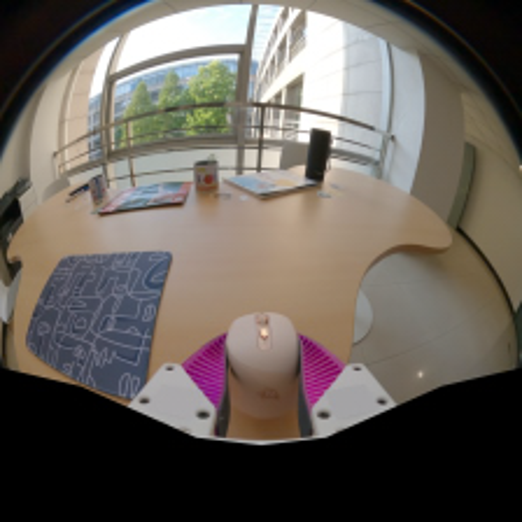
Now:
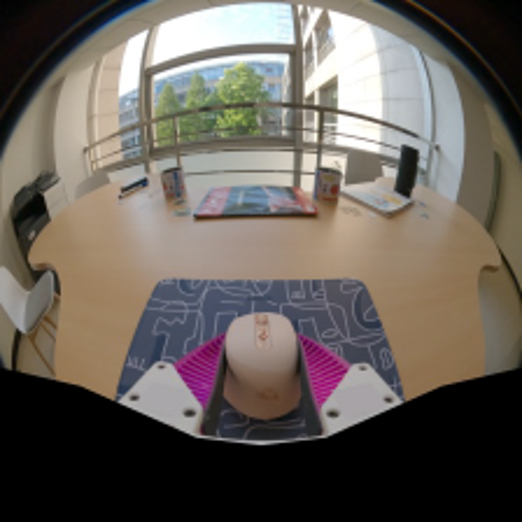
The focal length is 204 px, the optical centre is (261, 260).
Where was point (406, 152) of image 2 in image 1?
[317, 135]
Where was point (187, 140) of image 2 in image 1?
[141, 142]
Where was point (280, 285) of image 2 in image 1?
[114, 256]
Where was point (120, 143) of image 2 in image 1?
[86, 145]
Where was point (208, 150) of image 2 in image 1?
[157, 150]
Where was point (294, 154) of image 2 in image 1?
[237, 151]
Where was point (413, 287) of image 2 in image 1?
[229, 259]
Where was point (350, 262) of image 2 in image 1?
[177, 238]
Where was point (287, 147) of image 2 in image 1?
[231, 145]
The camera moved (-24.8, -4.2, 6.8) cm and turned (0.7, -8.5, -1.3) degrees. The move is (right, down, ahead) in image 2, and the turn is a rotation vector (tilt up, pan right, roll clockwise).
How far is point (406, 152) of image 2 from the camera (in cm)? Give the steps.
Same point in image 1: (317, 135)
Lens distortion: too large to triangulate
Estimated depth ≈ 53.5 cm
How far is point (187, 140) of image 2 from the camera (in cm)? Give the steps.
Same point in image 1: (141, 142)
Lens distortion: too large to triangulate
Estimated depth ≈ 162.2 cm
